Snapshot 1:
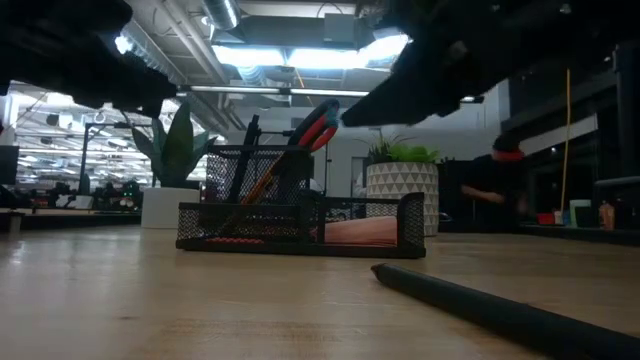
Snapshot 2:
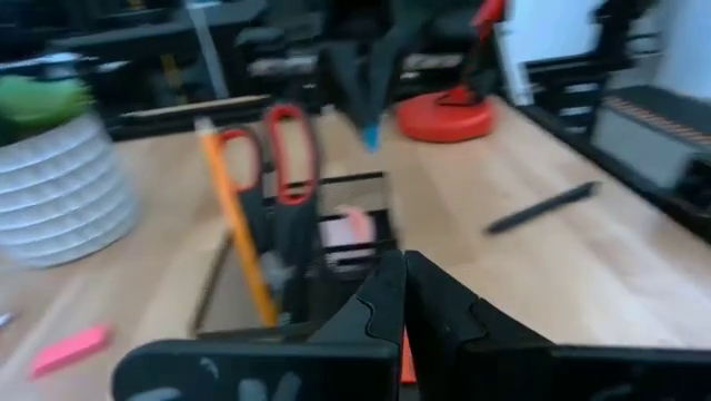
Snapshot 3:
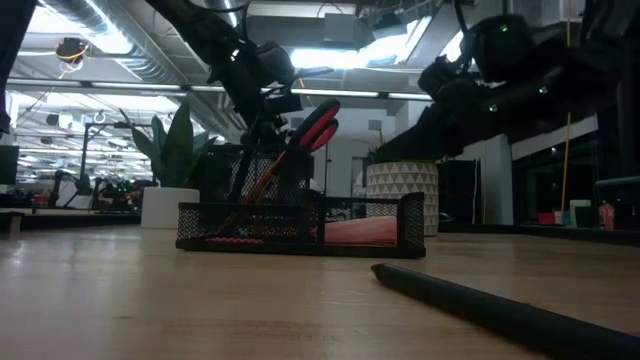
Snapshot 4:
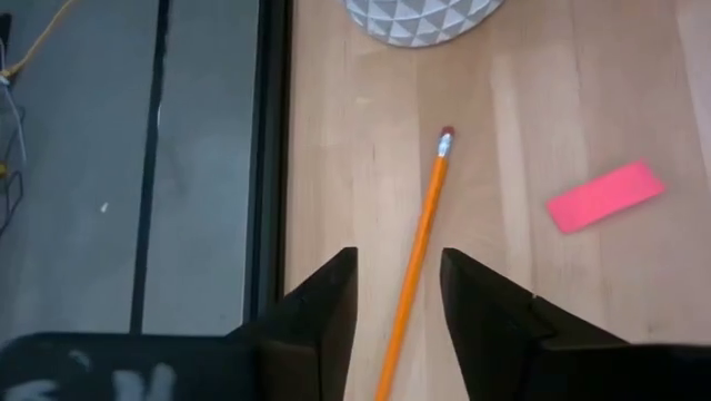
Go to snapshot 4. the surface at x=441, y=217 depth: 9 inches
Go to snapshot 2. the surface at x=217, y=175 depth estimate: 8 inches
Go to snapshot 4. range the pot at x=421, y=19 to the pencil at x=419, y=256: 6 inches
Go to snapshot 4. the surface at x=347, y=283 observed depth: 3 inches
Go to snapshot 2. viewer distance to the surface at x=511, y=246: 13 inches
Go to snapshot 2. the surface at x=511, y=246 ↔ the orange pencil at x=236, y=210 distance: 9 inches
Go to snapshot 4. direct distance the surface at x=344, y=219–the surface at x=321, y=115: 3 inches
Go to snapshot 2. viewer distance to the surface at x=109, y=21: 36 inches
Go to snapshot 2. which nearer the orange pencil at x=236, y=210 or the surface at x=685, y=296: the orange pencil at x=236, y=210
